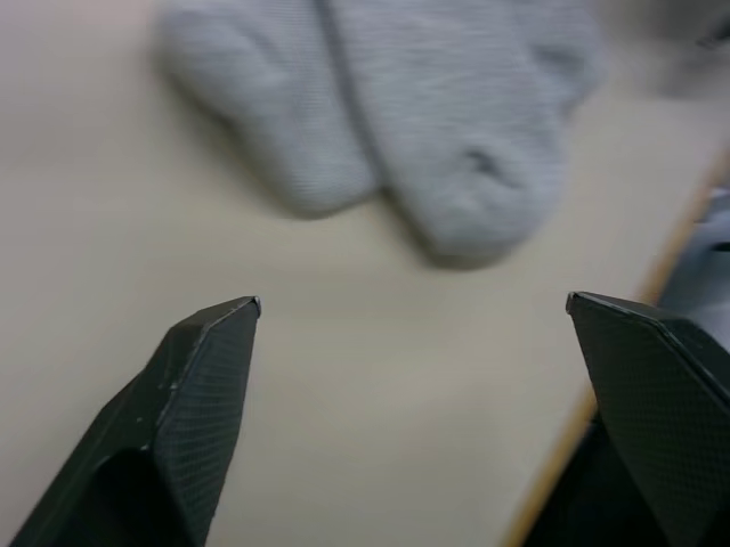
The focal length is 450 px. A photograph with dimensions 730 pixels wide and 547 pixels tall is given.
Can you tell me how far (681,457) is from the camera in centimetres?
6.4

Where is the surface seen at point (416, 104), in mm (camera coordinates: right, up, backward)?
(16, 53, -142)

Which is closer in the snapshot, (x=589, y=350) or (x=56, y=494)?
(x=56, y=494)

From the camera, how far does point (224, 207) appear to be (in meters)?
0.116

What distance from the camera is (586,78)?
0.585ft

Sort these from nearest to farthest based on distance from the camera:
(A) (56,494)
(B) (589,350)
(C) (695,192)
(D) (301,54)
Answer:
(A) (56,494), (B) (589,350), (D) (301,54), (C) (695,192)

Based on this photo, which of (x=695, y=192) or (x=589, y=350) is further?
(x=695, y=192)

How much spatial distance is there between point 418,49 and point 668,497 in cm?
13.8

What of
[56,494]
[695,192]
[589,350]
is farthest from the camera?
[695,192]

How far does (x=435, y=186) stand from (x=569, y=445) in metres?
0.086

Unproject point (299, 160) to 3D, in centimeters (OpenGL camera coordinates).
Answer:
(-1.8, 3.1, -12.5)

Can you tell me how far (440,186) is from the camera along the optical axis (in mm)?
138

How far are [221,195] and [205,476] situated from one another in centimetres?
7.2

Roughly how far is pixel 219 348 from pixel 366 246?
0.061 metres

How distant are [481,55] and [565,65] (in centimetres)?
4.1

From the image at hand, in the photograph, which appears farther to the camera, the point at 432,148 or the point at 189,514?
the point at 432,148

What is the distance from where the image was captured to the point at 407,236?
13.3 cm

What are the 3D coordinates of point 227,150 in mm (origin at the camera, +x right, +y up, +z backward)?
(-37, 33, -120)

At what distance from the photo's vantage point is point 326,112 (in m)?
0.131

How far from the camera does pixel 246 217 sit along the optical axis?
0.386ft

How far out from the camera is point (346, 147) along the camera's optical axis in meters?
0.130

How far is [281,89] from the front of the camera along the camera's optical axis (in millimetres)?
126

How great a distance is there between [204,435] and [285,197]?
7.1 centimetres
